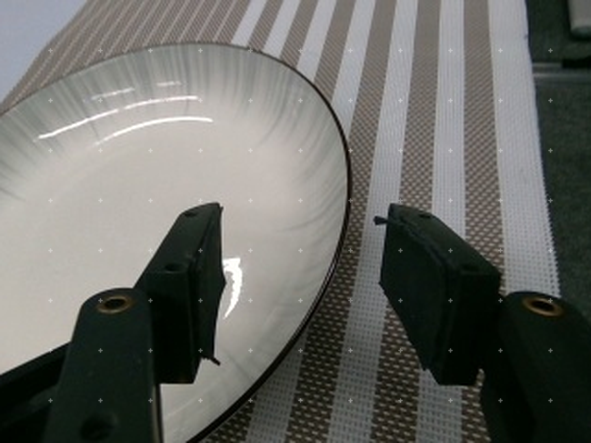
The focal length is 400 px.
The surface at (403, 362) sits 119 millimeters from the camera.
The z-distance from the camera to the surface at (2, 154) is 174 millimeters.
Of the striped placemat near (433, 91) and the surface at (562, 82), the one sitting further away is the surface at (562, 82).
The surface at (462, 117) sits 166 millimeters from the camera.
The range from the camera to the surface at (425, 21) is 205 millimeters.
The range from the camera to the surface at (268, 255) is 135 millimeters.
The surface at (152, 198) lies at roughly 171 millimeters from the camera.
